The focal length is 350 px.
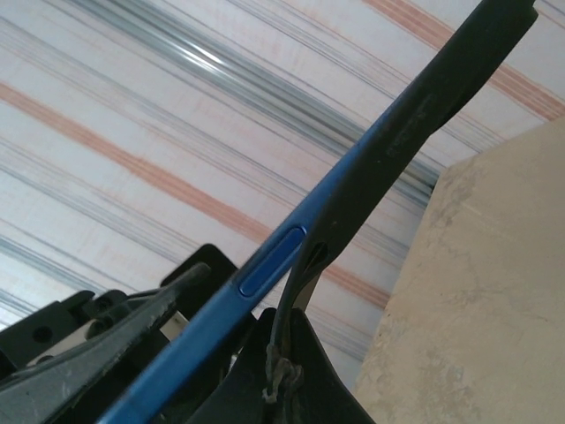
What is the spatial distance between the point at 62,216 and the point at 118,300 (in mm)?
547

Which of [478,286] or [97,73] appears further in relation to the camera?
[97,73]

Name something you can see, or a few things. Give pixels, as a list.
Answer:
- blue phone [265,269]
- case [415,124]

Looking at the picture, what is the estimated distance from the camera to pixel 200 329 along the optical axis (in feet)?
0.262

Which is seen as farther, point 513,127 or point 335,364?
point 335,364

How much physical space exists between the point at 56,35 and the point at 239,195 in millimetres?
464

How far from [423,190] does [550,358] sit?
455 mm

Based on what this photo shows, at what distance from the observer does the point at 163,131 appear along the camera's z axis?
0.660 m

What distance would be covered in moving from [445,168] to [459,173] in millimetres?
60

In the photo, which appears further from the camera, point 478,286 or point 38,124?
point 38,124

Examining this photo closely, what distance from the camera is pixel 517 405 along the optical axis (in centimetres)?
30.5

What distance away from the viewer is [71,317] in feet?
0.477

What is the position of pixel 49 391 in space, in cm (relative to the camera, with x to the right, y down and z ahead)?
(-6.4, 5.0, 9.6)

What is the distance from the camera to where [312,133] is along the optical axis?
703 millimetres

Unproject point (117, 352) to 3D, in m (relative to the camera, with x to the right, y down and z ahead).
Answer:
(-0.045, 0.039, 0.095)

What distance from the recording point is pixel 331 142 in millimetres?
708

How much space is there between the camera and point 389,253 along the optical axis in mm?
696

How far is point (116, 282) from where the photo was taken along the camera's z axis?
602 millimetres
